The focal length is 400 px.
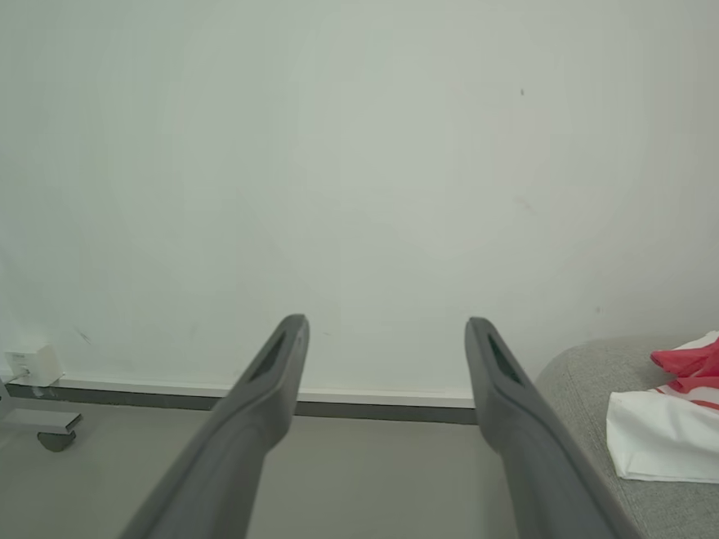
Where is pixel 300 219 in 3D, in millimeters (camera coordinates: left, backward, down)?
(98, -684, -82)

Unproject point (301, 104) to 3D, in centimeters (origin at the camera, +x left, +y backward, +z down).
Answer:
(8.5, -62.0, -24.5)

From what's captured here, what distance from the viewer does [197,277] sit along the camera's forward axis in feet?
2.511

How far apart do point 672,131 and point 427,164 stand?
0.342 m

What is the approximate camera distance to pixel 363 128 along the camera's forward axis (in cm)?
61.1

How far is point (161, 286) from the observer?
789 millimetres

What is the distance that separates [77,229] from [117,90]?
276 millimetres

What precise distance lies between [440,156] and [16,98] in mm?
723

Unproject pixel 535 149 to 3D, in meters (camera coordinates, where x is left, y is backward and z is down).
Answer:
(-0.254, -0.567, -0.174)

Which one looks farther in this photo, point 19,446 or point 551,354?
point 19,446

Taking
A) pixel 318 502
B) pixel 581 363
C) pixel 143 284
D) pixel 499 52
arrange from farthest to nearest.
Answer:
1. pixel 143 284
2. pixel 318 502
3. pixel 499 52
4. pixel 581 363

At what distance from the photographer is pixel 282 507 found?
2.084ft

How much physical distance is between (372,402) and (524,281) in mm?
375

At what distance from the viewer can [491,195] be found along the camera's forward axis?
23.71 inches

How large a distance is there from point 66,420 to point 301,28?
81.6cm

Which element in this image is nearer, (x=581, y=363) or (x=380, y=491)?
(x=581, y=363)

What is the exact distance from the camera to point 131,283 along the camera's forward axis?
2.629 ft

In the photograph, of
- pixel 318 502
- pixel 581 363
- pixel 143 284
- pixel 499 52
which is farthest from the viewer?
pixel 143 284

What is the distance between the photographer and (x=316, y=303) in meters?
0.734

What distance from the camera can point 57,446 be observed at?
79.4 centimetres

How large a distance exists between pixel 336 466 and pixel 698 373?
60.4 centimetres

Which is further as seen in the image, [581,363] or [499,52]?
[499,52]

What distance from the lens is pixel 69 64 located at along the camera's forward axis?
676 mm
